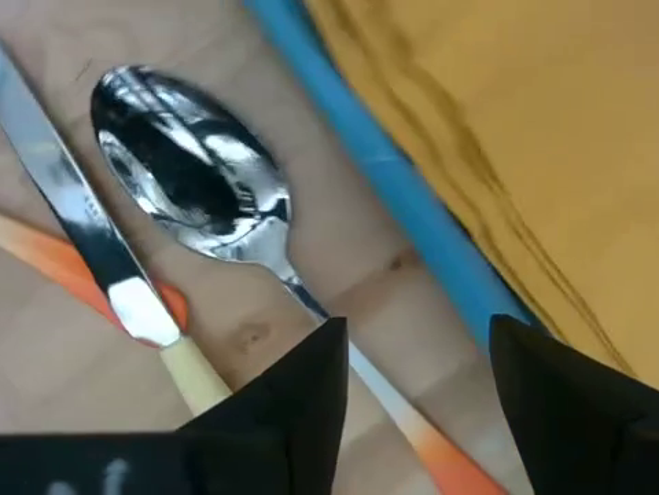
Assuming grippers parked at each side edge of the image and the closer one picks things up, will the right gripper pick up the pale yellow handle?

no

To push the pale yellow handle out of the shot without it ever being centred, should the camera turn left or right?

right

